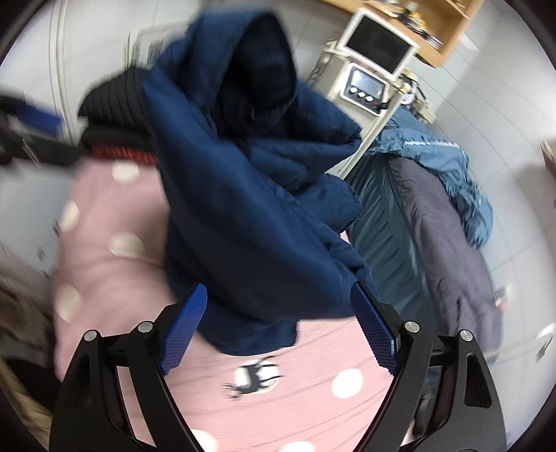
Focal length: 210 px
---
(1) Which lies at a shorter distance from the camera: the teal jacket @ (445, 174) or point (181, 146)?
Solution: Point (181, 146).
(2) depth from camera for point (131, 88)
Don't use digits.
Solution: Thirty-one centimetres.
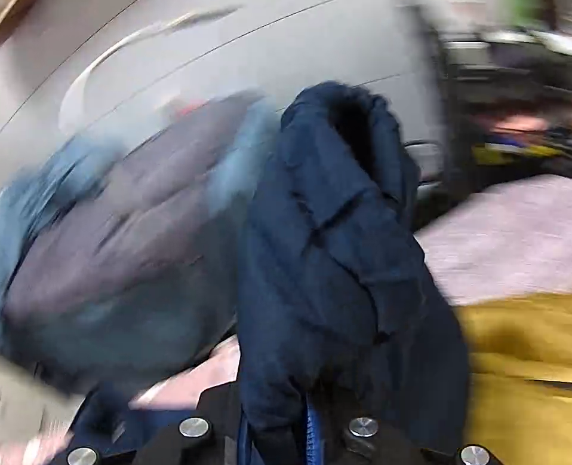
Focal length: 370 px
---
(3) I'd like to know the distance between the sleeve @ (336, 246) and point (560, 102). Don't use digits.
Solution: Fifty-six centimetres.
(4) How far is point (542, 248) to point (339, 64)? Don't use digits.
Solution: Eighty-six centimetres.
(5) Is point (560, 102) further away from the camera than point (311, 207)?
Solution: Yes.
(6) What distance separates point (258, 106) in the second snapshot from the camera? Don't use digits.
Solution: One hundred one centimetres.
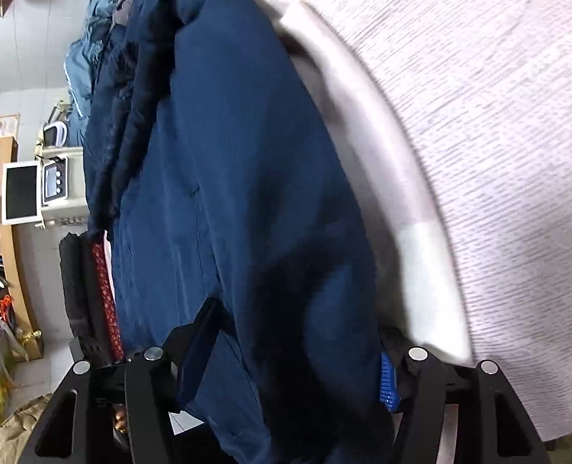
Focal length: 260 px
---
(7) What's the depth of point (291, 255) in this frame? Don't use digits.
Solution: Eight centimetres.
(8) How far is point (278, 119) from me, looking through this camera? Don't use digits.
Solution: Eight centimetres.
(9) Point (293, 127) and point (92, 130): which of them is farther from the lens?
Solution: Point (92, 130).
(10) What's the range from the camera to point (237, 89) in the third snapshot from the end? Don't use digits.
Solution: Eighteen centimetres.
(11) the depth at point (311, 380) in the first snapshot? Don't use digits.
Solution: Thirty-two centimetres.
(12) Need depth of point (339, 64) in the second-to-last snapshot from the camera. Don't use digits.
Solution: One hundred centimetres.
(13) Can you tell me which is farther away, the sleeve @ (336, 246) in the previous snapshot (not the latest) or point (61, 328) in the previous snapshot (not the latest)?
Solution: Point (61, 328) in the previous snapshot (not the latest).
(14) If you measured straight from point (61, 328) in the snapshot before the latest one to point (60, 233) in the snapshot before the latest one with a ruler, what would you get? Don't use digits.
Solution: Thirty-six centimetres.
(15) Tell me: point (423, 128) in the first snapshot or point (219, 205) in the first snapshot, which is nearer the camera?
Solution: Point (219, 205) in the first snapshot.
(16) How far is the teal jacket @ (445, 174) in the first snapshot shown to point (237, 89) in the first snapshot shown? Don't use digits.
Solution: One hundred forty centimetres.
